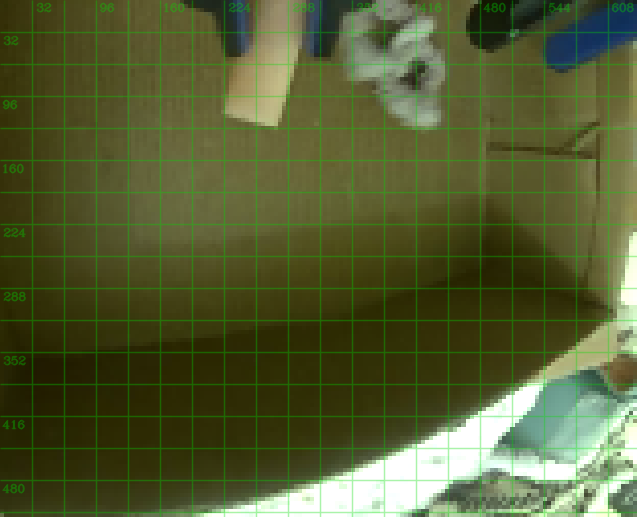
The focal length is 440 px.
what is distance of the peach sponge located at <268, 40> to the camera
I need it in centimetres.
around 11 centimeters
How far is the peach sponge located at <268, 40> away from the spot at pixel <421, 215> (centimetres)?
around 16 centimeters
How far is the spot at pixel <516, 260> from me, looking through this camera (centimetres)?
around 25 centimeters
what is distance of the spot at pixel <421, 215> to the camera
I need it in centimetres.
around 24 centimeters
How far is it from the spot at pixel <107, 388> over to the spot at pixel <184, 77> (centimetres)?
around 13 centimeters
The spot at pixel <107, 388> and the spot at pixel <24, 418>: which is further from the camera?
the spot at pixel <107, 388>
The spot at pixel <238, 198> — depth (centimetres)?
around 19 centimeters
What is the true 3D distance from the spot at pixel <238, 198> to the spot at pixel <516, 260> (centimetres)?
around 17 centimeters
